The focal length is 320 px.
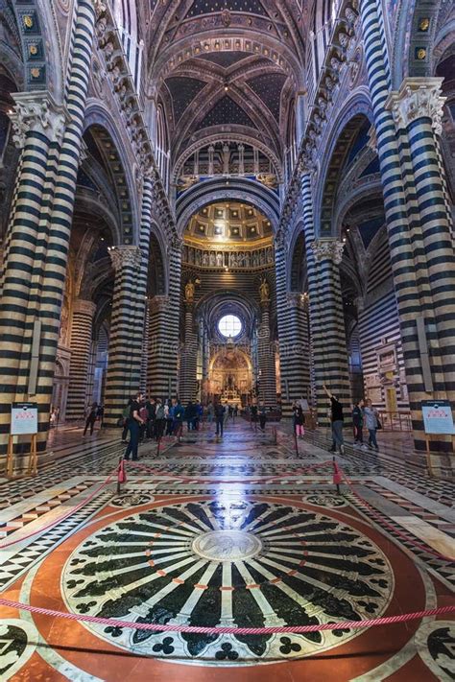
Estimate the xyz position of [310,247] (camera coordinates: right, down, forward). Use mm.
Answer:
(4173, -4680, 16016)

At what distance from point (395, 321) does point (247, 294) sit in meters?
21.9

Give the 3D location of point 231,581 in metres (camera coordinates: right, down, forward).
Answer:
(0.03, 1.95, 2.58)

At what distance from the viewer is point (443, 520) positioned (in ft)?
12.7

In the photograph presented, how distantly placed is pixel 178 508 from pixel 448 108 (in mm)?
16014

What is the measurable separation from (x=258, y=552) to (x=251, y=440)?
9.70m

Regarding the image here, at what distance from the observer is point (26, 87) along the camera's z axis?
8352 millimetres

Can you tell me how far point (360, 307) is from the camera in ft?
81.3

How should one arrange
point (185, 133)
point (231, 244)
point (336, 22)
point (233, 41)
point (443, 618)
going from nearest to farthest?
point (443, 618)
point (336, 22)
point (233, 41)
point (185, 133)
point (231, 244)

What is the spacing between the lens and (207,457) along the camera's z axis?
340 inches

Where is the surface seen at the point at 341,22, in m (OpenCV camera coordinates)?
(4.22, -11.81, 11.81)

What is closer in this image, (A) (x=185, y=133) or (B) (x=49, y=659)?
(B) (x=49, y=659)

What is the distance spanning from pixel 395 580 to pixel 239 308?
47541mm

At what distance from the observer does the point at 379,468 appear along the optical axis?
6875mm

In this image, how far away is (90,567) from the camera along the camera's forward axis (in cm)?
284

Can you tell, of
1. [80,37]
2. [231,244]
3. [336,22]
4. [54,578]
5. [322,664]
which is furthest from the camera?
[231,244]

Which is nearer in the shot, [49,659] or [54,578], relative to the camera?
[49,659]

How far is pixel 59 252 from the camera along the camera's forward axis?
8375mm

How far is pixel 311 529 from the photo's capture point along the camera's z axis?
3650 mm

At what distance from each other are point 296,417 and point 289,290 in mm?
13723

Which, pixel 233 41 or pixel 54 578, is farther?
pixel 233 41

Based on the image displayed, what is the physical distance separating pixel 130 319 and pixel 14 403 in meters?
8.80

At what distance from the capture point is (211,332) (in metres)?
49.1
